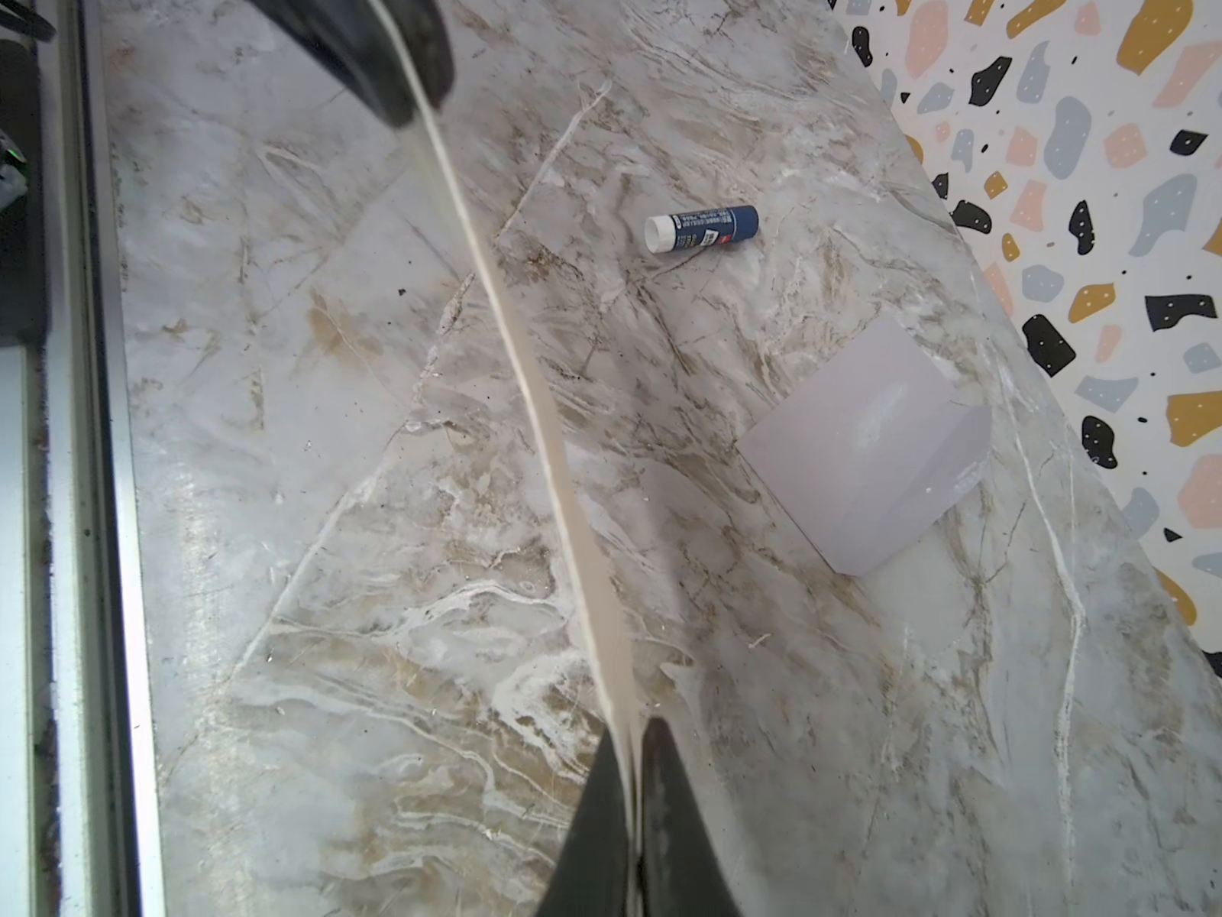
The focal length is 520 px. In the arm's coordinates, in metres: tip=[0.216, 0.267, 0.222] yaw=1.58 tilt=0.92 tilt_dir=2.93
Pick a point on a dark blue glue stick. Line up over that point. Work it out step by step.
Dark blue glue stick: at (706, 227)
Going straight down, the gripper lands at: (523, 717)
Offset right in the image ≈ 0.113 m
Offset up in the image ≈ 0.329 m
Image right, in the arm's axes = (cos(yaw), sin(yaw)) = (cos(1.58), sin(1.58)) = (-0.009, 1.000)
Image up, in the arm's axes = (-sin(yaw), cos(yaw)) = (-1.000, -0.009)
Move = offset right * image right + offset up * image up = 0.113 * (-0.009, 1.000) + 0.329 * (-1.000, -0.009) = (-0.330, 0.110) m
Target = tip + move = (0.216, 0.267) + (-0.330, 0.110) = (-0.114, 0.377) m
Distance to move = sqrt((-0.330)^2 + 0.110^2) = 0.348 m
Lined up before the move (within 0.02 m)? 0.348 >= 0.02, so no
